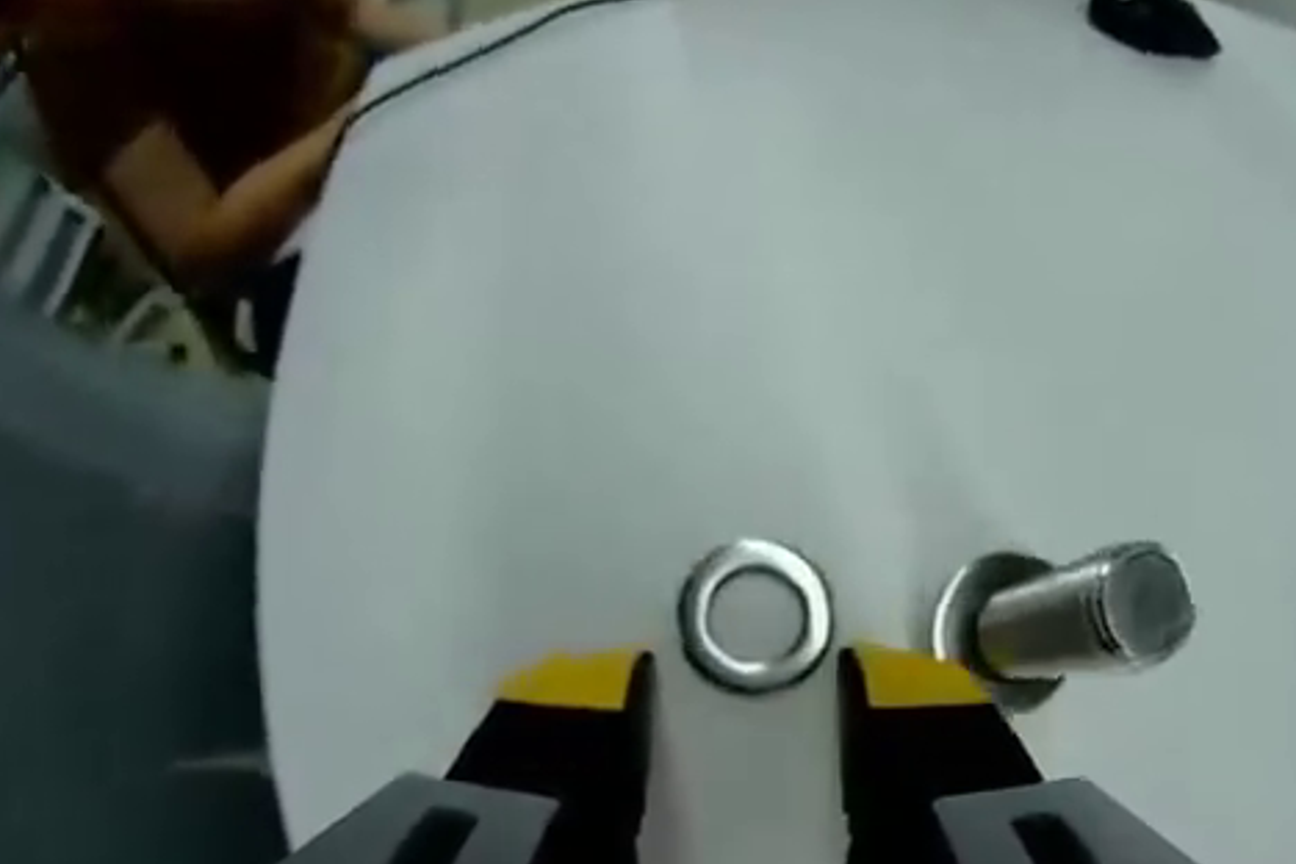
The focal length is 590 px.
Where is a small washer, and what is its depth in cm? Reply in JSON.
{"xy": [749, 555], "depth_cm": 13.4}
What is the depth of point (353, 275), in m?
0.19
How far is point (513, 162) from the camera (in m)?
0.21
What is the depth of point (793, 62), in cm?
22.2
